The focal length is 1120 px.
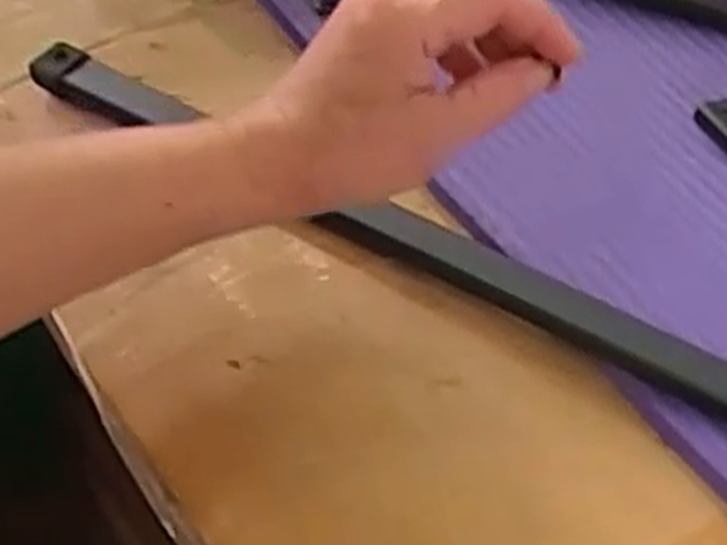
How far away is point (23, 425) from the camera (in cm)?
78.8

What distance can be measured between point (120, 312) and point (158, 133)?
102mm

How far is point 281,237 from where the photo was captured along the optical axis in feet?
1.523

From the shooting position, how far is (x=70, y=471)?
0.827 meters

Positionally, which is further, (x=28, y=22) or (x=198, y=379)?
(x=28, y=22)

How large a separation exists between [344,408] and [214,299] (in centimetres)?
7.5

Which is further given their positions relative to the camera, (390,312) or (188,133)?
(390,312)

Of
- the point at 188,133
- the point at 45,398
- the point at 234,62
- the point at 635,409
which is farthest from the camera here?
the point at 45,398

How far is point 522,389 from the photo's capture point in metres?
0.422

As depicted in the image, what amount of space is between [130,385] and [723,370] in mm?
228

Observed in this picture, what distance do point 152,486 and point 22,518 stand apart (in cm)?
49.8

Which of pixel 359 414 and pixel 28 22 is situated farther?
pixel 28 22

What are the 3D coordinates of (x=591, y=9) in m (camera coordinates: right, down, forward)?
(0.125, -0.144, 0.608)

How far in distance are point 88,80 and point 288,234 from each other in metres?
0.126

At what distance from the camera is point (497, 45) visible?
1.266ft

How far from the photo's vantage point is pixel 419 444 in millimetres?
411

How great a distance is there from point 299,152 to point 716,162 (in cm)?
26.5

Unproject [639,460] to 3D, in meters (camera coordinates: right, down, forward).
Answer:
(0.101, 0.069, 0.404)

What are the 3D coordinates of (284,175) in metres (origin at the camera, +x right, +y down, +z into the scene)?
(-0.025, -0.031, 0.369)

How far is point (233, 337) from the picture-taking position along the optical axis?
445 millimetres

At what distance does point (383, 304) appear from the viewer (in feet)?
1.459

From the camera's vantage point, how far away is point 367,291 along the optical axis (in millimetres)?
450

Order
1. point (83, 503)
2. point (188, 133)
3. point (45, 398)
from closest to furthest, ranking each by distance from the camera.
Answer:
point (188, 133) < point (45, 398) < point (83, 503)
